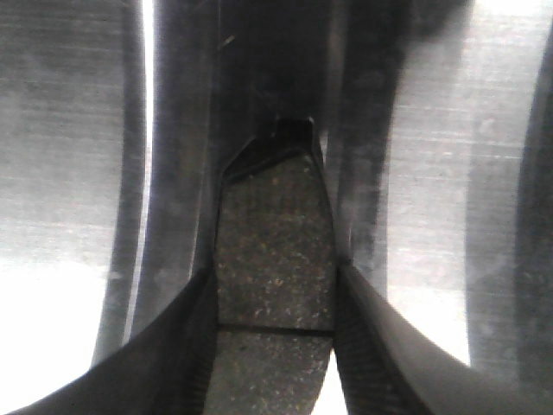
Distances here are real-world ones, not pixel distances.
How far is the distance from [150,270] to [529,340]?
125 mm

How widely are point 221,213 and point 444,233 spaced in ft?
0.232

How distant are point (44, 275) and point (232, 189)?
7.9cm

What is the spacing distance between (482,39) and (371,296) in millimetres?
74

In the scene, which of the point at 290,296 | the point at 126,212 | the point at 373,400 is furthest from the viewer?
the point at 126,212

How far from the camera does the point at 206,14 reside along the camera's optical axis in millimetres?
113

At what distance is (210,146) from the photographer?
124 millimetres

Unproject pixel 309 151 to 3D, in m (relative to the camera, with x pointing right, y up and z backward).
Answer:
(0.008, 0.010, -0.101)

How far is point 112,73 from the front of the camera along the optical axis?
0.118m

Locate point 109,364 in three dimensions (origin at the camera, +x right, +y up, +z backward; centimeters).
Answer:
(-2.7, -2.8, -7.0)

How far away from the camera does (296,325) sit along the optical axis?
0.365ft

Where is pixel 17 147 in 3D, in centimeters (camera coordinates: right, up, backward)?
(-7.6, 1.4, -12.6)

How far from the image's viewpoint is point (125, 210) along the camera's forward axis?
12.9 centimetres

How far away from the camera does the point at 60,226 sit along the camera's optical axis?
134mm

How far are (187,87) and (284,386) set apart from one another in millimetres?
86

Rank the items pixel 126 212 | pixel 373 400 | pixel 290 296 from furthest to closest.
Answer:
1. pixel 126 212
2. pixel 290 296
3. pixel 373 400

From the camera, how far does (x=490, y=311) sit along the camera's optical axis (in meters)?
0.138

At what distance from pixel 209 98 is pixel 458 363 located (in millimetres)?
89

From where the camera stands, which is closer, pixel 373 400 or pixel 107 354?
pixel 373 400

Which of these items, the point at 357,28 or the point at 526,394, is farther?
the point at 526,394

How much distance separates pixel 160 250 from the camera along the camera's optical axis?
0.435 feet

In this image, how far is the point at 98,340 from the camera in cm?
14.5

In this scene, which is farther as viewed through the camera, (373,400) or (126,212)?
(126,212)
